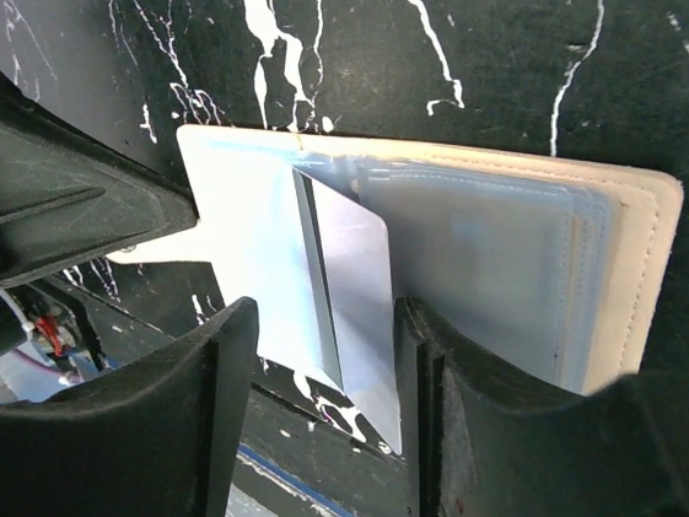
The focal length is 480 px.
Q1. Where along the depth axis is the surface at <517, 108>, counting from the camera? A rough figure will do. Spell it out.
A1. Eleven centimetres

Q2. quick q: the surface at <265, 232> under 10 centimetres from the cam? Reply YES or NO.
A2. NO

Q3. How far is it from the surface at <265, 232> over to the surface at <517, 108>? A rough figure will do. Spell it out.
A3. Ten centimetres

